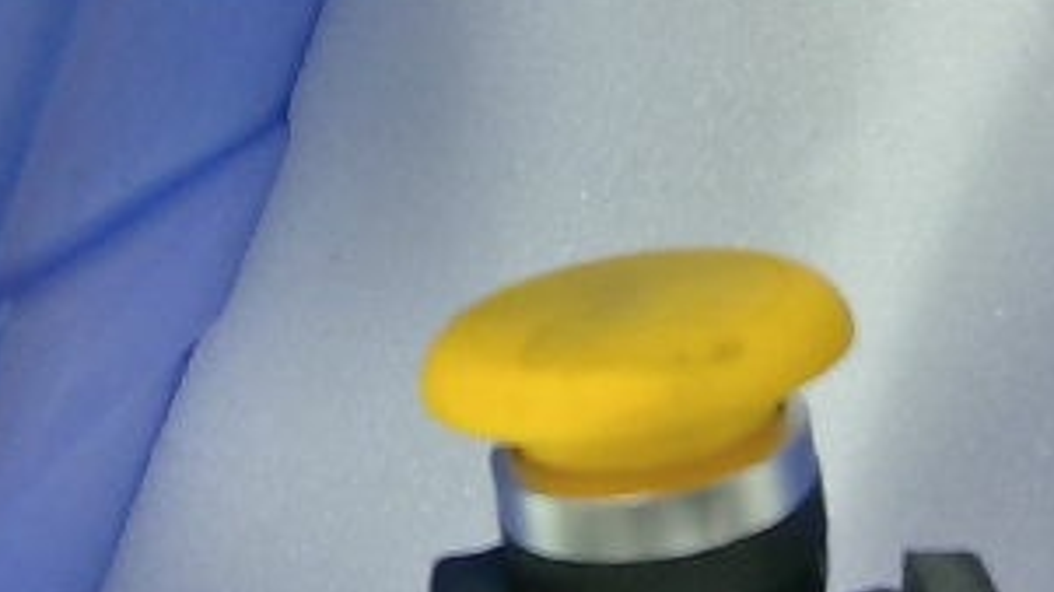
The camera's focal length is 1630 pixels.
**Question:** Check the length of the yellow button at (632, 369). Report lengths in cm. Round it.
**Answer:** 4 centimeters

